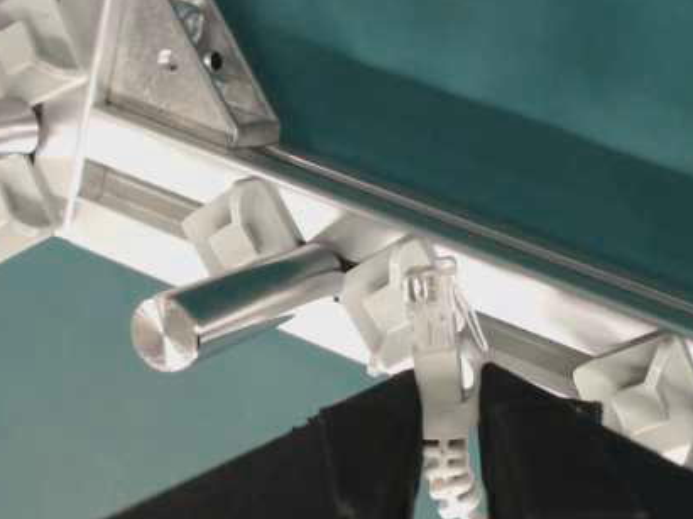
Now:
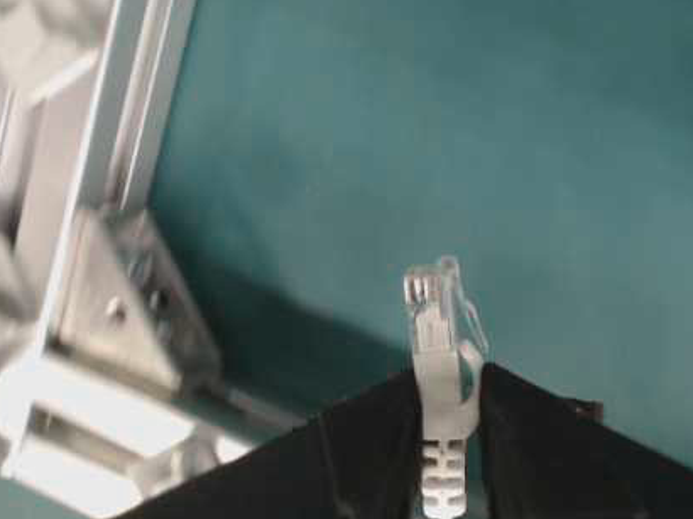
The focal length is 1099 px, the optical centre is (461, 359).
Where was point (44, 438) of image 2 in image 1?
[98, 197]
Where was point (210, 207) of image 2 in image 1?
out of view
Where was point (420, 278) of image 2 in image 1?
moved
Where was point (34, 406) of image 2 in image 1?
[87, 164]
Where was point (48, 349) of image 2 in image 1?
[99, 103]
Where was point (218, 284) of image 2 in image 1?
[273, 48]
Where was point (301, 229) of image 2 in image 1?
out of view
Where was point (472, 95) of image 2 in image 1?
out of view
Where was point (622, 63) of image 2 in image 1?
out of view
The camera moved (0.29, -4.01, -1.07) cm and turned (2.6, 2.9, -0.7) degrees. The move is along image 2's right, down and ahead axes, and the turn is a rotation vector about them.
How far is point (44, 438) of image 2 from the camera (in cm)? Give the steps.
Same point in image 1: (98, 197)
Lens distortion: small
Corrected for the turn = (98, 197) rotated by (-2.6, -2.9, 0.7) degrees = (39, 240)
Shift in y = 240 - 438 = -198 px
Pixels from centre = 240 - 359 = -119 px
Depth = (focal length × move down - pixels from centre × move ahead) / shift = (1099 × (-4.01) - (-119) × (-1.07)) / (-198) = (-4406.99 - 127.33) / (-198) = -4534.32 / (-198) = 22.9 cm
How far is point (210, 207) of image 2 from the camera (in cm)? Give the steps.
Same point in image 1: out of view, so can't triangulate
Depth ≈ 24.4 cm
